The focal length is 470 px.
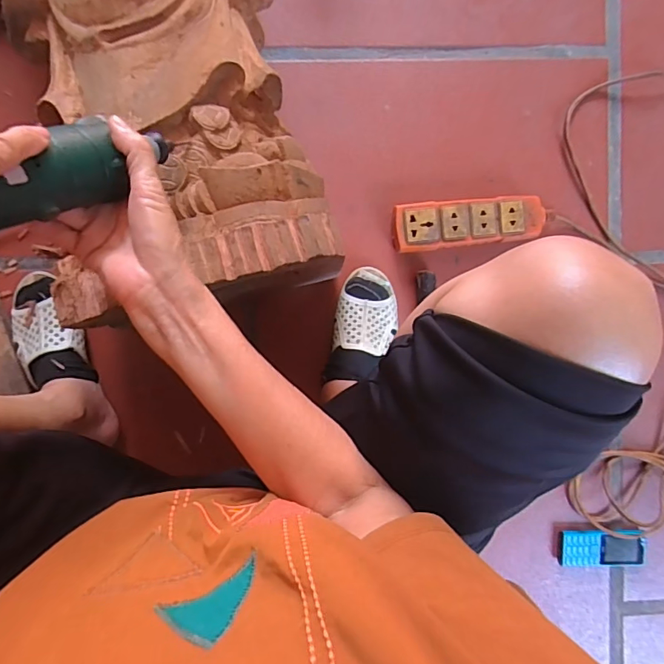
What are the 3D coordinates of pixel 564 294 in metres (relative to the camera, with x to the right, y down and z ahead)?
(0.121, -0.019, 0.243)

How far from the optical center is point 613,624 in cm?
70.0

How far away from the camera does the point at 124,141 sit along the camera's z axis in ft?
1.065

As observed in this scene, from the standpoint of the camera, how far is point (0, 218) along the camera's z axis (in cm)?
27.1

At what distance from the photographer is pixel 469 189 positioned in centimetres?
64.9

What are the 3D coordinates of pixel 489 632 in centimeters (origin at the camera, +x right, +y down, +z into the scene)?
(6.9, 13.1, 20.4)

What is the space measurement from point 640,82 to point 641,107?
0.113 ft

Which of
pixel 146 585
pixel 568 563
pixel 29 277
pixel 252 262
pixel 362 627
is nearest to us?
pixel 362 627

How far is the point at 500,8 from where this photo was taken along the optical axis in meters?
0.648

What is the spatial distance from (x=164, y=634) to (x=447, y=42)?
733 mm

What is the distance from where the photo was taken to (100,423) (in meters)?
0.592

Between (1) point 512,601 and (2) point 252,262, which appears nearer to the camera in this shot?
(1) point 512,601

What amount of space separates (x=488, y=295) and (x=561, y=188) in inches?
18.97

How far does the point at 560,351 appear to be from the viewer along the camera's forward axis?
9.55 inches

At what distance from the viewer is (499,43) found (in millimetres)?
652

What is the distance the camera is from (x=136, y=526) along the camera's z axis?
350 mm

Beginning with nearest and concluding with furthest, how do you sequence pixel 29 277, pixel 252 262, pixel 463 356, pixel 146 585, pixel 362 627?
1. pixel 362 627
2. pixel 463 356
3. pixel 146 585
4. pixel 252 262
5. pixel 29 277

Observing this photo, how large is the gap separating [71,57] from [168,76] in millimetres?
108

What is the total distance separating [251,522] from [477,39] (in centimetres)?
68.2

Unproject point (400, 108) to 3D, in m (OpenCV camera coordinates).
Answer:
(0.094, -0.306, 0.642)

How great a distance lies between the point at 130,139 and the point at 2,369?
43.7cm

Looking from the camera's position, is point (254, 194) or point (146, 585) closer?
point (146, 585)

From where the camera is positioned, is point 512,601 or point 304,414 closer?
point 512,601
